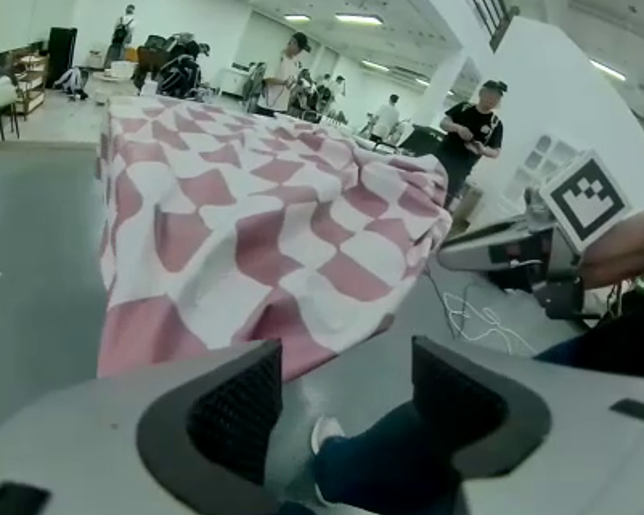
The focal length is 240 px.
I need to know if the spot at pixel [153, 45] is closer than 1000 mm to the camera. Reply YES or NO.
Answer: NO
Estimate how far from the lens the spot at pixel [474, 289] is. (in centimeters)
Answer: 202.9 cm
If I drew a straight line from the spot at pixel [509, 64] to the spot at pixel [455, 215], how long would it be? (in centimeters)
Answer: 274.3 cm
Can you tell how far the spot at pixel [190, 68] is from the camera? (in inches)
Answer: 55.0 in
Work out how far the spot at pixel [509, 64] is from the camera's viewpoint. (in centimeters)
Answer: 241.0 cm
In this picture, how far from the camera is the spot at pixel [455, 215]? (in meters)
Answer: 3.236 m
